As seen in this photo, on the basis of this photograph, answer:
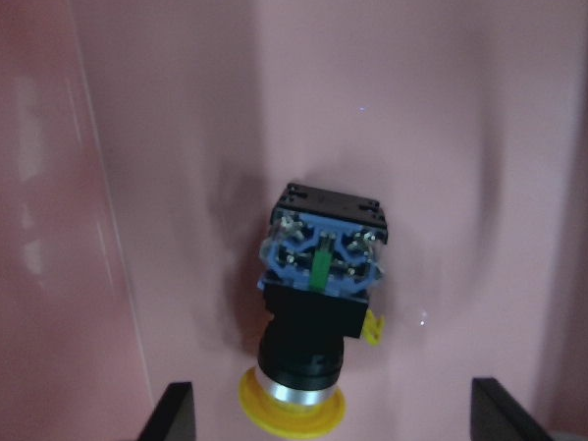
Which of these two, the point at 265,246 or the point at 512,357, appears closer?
the point at 265,246

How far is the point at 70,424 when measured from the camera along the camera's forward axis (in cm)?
14.9

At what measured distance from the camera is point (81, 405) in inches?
6.11

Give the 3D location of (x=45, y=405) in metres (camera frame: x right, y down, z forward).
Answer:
(-0.076, 0.056, 0.137)

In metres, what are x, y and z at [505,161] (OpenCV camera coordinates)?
(0.068, -0.019, 0.147)

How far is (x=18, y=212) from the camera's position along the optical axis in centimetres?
12.7

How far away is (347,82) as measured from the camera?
0.471 feet

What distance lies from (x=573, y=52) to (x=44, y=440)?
19.7 centimetres

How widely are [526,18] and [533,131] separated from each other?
3.3cm

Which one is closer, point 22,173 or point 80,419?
point 22,173

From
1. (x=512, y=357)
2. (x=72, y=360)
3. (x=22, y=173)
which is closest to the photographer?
(x=22, y=173)

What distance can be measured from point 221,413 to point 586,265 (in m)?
0.154

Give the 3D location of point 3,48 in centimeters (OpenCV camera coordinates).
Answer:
(-7.8, -4.6, 12.2)

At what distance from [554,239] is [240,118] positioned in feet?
0.373

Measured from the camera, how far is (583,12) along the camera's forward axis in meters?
0.131

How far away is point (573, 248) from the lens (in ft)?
0.509

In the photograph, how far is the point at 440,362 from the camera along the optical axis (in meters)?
0.176

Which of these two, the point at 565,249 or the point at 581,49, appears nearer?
the point at 581,49

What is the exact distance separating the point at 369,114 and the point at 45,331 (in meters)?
0.120

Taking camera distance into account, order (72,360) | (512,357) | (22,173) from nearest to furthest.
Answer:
(22,173)
(72,360)
(512,357)

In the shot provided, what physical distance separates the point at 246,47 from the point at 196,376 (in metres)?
0.131

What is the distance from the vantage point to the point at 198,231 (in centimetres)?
16.6

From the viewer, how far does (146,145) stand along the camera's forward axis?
0.157 meters
